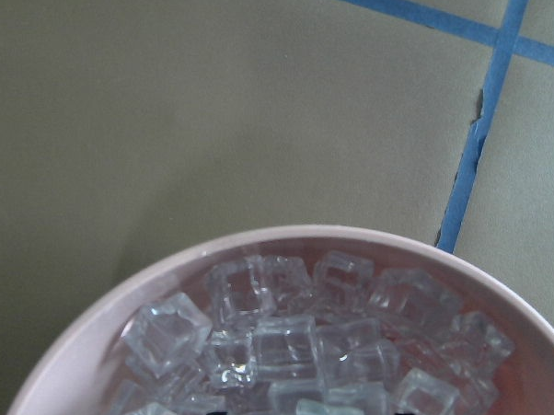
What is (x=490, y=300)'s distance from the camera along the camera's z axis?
0.457ft

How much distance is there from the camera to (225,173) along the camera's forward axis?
22.5 cm

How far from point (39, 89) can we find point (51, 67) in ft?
0.044

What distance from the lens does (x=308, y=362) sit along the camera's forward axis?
6.57 inches

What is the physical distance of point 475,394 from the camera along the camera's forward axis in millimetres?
170

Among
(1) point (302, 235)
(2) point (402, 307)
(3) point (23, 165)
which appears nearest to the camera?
(1) point (302, 235)

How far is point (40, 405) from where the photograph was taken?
0.135m

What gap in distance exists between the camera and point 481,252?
23.1 cm

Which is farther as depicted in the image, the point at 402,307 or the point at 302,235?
the point at 402,307

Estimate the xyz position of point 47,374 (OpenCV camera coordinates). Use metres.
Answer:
(-0.069, 0.050, 0.127)

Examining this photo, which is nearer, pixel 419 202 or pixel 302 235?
pixel 302 235

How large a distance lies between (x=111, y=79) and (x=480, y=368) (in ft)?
0.710

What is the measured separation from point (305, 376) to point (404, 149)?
128 millimetres

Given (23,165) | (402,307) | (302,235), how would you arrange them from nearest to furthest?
(302,235) < (402,307) < (23,165)

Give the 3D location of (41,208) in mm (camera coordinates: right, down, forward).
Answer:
(-124, 0, 223)

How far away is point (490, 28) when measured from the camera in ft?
0.745

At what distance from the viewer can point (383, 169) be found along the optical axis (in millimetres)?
228

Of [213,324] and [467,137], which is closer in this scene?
[213,324]

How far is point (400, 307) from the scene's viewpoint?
16.5 centimetres

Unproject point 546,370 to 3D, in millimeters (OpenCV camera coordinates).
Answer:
(91, 55, 144)

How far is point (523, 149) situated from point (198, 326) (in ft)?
0.628

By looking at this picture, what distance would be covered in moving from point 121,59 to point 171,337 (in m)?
0.146

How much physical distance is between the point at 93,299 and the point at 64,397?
0.257 feet
